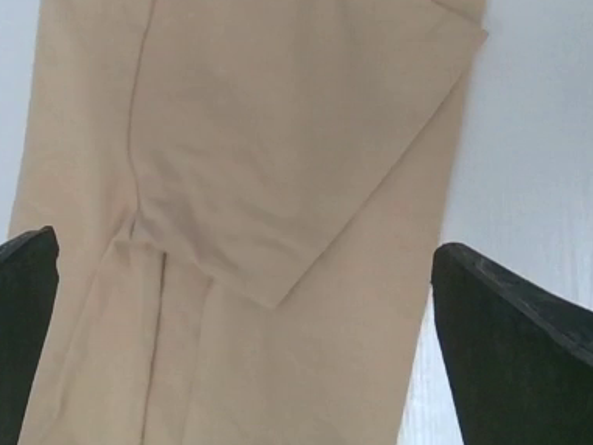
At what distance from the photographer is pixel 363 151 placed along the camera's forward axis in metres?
0.352

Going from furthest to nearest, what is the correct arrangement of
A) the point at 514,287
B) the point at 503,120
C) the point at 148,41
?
the point at 148,41 → the point at 503,120 → the point at 514,287

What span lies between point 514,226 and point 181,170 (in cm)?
17.9

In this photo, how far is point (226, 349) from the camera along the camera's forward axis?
378 millimetres

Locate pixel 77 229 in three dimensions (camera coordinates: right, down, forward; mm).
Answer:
(-131, 4, 396)

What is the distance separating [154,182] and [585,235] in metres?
0.227

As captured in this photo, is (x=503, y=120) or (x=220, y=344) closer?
(x=503, y=120)

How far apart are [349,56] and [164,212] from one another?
0.135 metres

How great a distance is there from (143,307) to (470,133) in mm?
205

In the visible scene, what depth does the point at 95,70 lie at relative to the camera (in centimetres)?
38.5

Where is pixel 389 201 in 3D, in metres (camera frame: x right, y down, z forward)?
(0.047, -0.011, 0.351)

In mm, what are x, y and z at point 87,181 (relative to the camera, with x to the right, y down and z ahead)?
(-124, -24, 391)

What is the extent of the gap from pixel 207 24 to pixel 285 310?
6.44 inches

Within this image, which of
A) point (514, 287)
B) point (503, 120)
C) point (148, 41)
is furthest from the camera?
point (148, 41)

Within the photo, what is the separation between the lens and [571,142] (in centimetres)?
32.8

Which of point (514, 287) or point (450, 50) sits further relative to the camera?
point (450, 50)

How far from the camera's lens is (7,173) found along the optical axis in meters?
0.404

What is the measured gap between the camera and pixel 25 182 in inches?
15.81

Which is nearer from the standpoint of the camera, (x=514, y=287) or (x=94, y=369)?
(x=514, y=287)

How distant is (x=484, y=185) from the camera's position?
1.112 feet

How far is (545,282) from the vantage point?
1.103 ft

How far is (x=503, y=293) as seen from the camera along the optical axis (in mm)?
112

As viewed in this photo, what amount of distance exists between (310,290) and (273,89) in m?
0.110
